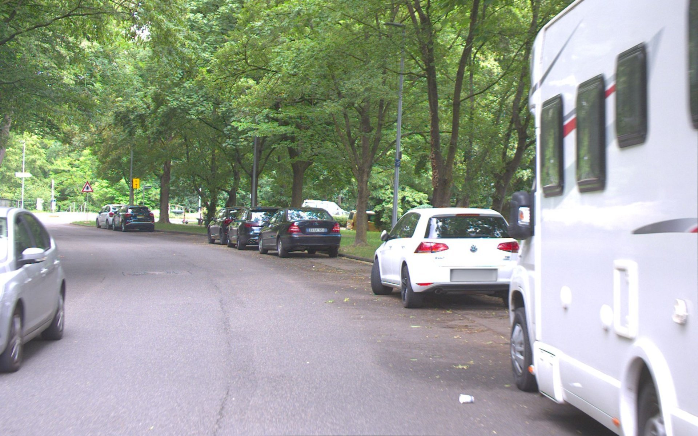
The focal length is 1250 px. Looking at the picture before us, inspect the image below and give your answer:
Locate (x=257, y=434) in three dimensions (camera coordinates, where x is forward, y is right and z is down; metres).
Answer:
(8.14, -0.58, 1.44)

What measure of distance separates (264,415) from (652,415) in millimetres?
3485

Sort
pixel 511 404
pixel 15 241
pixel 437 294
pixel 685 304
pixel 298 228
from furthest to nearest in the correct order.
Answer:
pixel 298 228, pixel 437 294, pixel 15 241, pixel 511 404, pixel 685 304

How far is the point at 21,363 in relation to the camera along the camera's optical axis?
11.3 m

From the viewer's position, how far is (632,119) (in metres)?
6.36

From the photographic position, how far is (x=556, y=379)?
26.9 ft

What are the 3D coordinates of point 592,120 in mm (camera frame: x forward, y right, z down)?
(7210, 1422, -533)

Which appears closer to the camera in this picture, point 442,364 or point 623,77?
point 623,77

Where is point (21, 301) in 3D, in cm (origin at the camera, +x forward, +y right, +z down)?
(1107, -289, 78)

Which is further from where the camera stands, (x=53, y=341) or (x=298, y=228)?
(x=298, y=228)

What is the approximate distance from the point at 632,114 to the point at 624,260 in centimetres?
79

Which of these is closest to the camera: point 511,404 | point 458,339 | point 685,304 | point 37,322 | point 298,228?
point 685,304

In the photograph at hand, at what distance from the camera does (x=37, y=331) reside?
37.8 ft

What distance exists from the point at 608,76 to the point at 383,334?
25.7 feet

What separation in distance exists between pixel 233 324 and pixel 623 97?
9.68 m

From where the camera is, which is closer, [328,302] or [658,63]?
[658,63]

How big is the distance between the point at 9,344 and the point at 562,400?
5223 mm

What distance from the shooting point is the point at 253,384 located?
34.2 feet

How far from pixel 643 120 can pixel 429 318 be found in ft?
34.0

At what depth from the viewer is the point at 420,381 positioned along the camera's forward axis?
10813mm

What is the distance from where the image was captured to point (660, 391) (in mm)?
6245

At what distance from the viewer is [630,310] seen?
6.44 metres

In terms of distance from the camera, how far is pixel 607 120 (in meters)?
7.25
